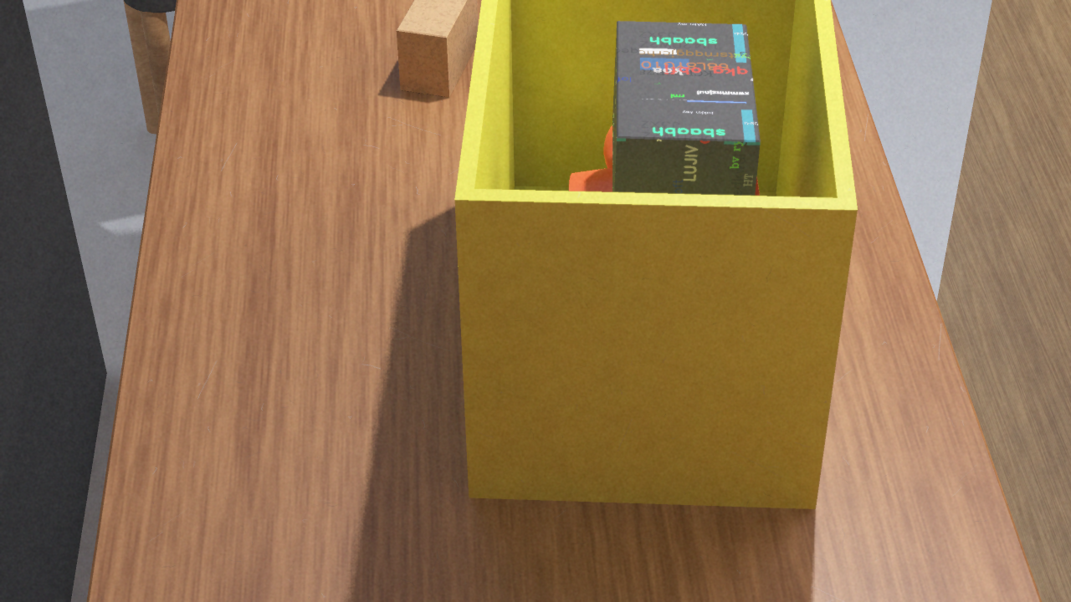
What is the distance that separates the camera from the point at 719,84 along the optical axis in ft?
3.287

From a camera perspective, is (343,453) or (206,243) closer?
(343,453)

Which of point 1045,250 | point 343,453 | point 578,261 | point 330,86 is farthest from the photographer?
point 1045,250

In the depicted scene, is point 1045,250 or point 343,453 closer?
point 343,453

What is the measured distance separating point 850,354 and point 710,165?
0.234m

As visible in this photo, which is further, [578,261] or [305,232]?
[305,232]

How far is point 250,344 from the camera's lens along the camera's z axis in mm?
1157

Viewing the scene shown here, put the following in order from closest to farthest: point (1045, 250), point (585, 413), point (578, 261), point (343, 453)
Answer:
point (578, 261)
point (585, 413)
point (343, 453)
point (1045, 250)

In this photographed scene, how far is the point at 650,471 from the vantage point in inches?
40.78

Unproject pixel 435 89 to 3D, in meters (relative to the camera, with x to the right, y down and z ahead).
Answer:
(-0.074, -0.157, 1.356)

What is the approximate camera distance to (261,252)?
1225 millimetres

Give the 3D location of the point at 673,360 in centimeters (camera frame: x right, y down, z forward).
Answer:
(7.4, 3.2, 97.8)

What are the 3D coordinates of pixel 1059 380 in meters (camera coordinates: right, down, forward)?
(0.517, 0.079, 1.802)

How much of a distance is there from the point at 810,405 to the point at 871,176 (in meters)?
0.334

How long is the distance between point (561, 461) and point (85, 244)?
1.521 metres

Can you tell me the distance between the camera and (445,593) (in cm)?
100.5

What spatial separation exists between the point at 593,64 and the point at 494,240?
30.7 cm

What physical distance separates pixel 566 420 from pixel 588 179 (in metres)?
0.163

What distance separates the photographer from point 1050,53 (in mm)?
1780

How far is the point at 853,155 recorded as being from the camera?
4.269 ft

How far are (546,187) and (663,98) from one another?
0.952ft

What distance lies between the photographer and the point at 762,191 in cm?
126.5

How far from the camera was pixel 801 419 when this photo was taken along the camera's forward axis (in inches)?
39.44
